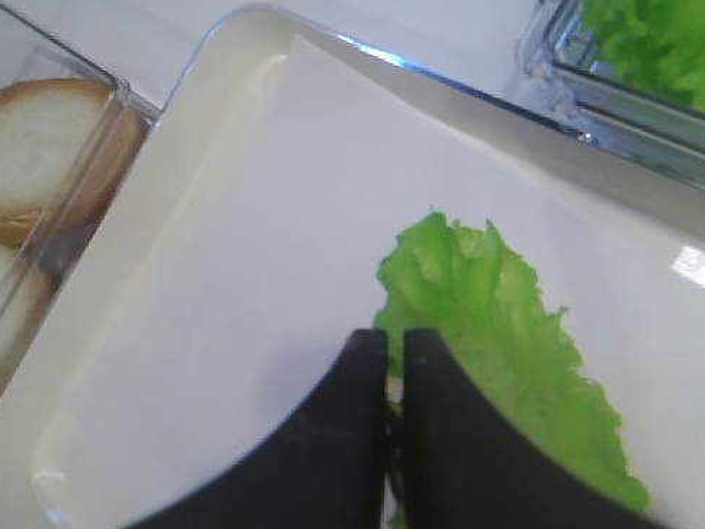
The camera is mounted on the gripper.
### Okay, point (x=116, y=222) versus point (x=641, y=29): which one's closer to the camera?
That's point (x=641, y=29).

### Okay, point (x=513, y=128) versus point (x=58, y=73): which one's closer to the camera?
That's point (x=513, y=128).

### Okay, point (x=661, y=151) versus point (x=257, y=268): which one's closer to the camera?
That's point (x=661, y=151).

